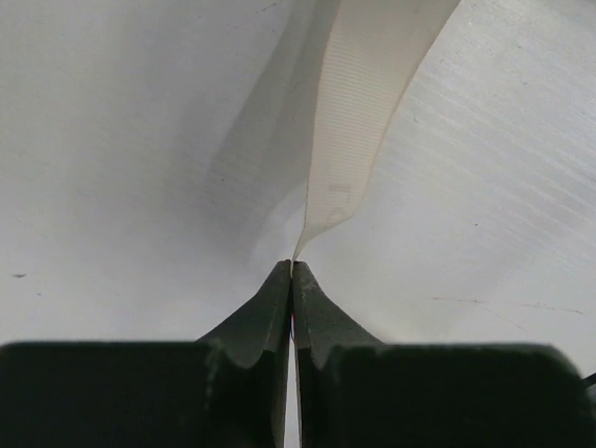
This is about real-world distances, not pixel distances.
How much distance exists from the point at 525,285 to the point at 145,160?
15.7 cm

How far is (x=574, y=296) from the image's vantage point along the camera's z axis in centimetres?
16.7

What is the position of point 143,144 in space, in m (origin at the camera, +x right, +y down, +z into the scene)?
(-0.055, -0.028, 0.143)

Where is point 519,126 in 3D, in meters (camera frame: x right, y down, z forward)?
(0.069, -0.030, 0.126)

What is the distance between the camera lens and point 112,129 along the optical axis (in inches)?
5.55

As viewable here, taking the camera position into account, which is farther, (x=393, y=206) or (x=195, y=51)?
(x=393, y=206)

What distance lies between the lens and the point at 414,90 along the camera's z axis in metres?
0.12

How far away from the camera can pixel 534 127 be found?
12.5cm

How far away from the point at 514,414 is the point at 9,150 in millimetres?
178

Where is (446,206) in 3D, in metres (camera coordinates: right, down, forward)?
(0.053, -0.006, 0.147)

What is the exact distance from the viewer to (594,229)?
146 millimetres

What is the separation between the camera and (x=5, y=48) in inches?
4.99

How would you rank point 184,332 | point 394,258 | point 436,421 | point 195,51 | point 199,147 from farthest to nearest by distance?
1. point 184,332
2. point 394,258
3. point 199,147
4. point 195,51
5. point 436,421

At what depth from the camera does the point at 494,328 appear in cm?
18.4

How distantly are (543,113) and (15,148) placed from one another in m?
0.18

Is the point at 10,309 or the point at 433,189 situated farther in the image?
the point at 10,309

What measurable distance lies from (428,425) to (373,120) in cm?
11.0

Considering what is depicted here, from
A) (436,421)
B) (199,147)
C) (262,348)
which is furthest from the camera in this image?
(199,147)

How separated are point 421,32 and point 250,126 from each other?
2.32 inches

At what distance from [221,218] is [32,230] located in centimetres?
8.7

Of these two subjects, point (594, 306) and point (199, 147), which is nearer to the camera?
point (199, 147)

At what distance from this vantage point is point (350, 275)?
173mm

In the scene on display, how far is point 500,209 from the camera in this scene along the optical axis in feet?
0.48
